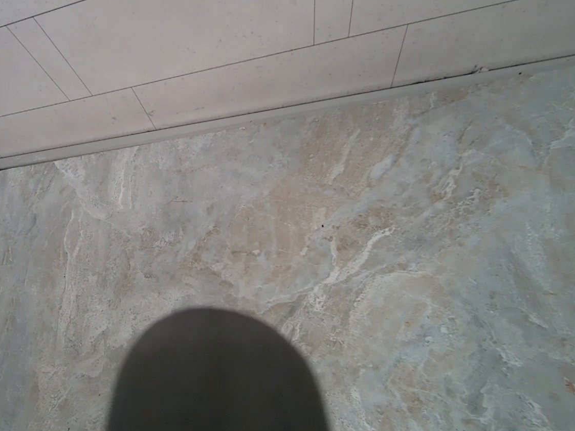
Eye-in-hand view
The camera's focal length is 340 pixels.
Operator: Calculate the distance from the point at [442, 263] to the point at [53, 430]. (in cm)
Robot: Approximately 46.7 cm
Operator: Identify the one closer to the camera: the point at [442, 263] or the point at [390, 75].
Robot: The point at [442, 263]
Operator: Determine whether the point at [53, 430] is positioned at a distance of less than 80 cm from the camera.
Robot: Yep
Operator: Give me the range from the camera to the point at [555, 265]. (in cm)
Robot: Approximately 40.4 cm
